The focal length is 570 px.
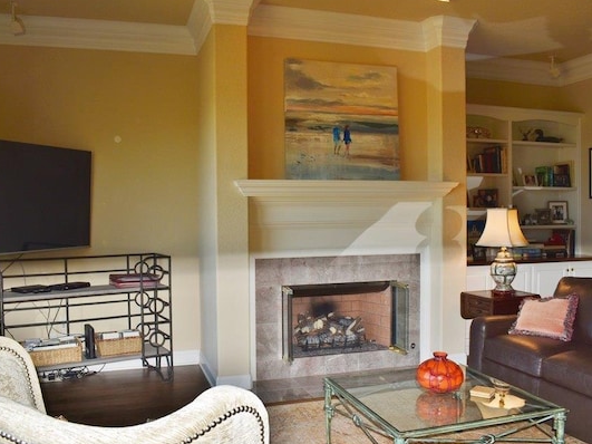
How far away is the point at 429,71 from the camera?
471 centimetres

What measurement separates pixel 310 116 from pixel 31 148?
6.62ft

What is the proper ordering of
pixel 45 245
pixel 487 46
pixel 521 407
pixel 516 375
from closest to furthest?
pixel 521 407 < pixel 516 375 < pixel 45 245 < pixel 487 46

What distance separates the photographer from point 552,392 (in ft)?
10.4

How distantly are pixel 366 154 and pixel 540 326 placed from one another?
1.80 m

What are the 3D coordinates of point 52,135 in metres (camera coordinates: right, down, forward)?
(-1.86, -0.66, 4.36)

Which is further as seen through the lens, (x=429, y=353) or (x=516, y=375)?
(x=429, y=353)

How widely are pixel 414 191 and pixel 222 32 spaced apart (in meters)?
1.84

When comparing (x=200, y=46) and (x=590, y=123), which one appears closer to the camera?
(x=200, y=46)

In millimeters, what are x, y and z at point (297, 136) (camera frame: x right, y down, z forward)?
(8, -650, 4359)

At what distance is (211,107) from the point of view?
4.11m

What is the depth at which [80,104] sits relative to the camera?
4425 millimetres

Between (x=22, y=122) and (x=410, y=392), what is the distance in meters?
3.42

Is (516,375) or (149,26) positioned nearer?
(516,375)

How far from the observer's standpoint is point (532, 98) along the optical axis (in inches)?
232

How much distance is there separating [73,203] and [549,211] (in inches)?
178

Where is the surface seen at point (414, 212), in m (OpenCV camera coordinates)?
(0.95, -0.08, 4.59)

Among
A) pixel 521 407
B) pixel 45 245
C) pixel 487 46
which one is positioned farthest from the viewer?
pixel 487 46

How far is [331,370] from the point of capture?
449 cm

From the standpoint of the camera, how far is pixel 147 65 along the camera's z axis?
4.57 m

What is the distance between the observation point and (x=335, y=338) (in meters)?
4.65

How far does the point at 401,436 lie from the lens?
7.28 feet

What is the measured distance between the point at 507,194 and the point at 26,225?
425cm
